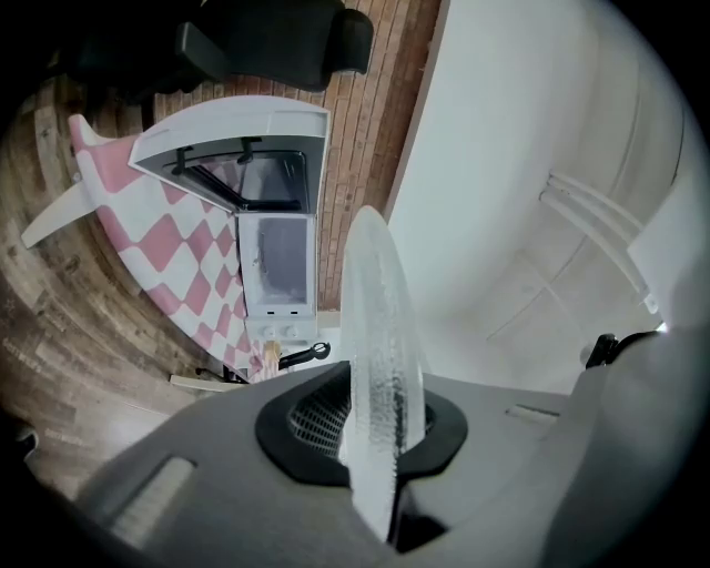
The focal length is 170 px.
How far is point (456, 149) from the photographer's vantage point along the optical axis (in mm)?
689

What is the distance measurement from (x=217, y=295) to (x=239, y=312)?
134 mm

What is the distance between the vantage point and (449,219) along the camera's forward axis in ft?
3.353

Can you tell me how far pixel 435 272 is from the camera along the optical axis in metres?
1.395

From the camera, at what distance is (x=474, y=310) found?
81.66 inches

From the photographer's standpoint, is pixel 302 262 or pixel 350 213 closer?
pixel 302 262

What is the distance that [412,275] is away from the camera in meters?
1.373

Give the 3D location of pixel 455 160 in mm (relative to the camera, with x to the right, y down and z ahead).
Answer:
(566, -683, 735)

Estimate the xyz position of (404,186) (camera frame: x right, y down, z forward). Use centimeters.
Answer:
(27.4, -52.3, 83.2)

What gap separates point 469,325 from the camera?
6.721ft

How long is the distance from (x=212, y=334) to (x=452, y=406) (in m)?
0.469

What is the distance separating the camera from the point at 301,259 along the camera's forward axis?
1.737 ft

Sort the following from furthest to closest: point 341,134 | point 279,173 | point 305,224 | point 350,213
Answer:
point 350,213, point 341,134, point 305,224, point 279,173

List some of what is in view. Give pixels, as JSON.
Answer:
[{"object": "plate", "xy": [382, 365]}]

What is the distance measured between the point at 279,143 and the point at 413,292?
61.57 inches

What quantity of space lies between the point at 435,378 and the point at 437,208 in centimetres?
112.8

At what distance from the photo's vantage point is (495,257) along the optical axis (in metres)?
1.396

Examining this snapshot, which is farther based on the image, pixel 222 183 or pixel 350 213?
pixel 350 213
